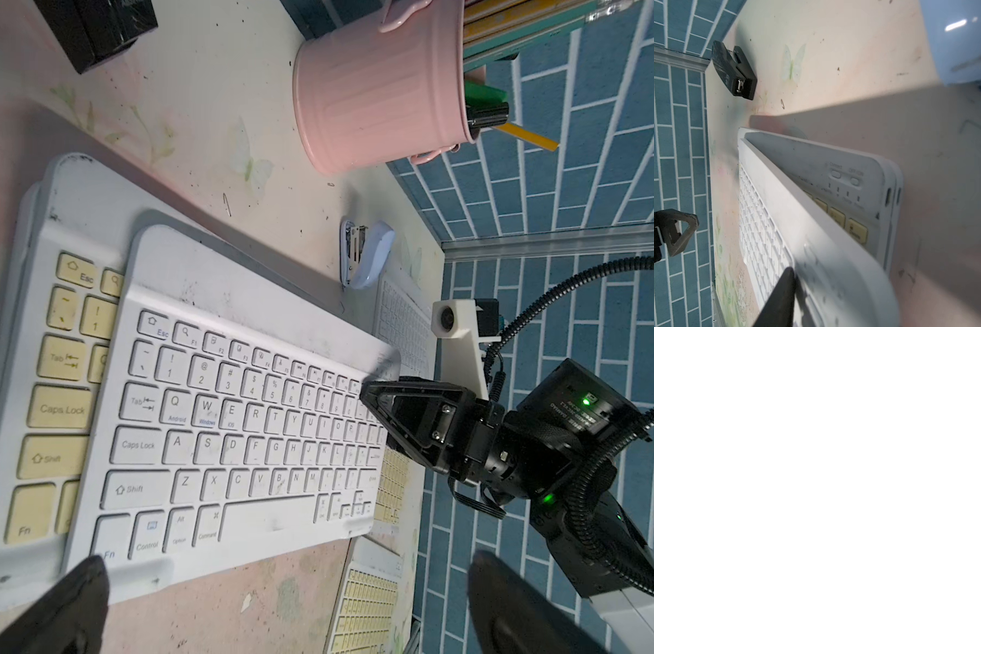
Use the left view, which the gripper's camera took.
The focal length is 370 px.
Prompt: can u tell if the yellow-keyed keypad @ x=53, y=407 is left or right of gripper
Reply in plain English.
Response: The answer is left.

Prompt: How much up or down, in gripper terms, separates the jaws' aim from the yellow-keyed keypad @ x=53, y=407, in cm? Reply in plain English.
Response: Approximately 1.3 cm up.

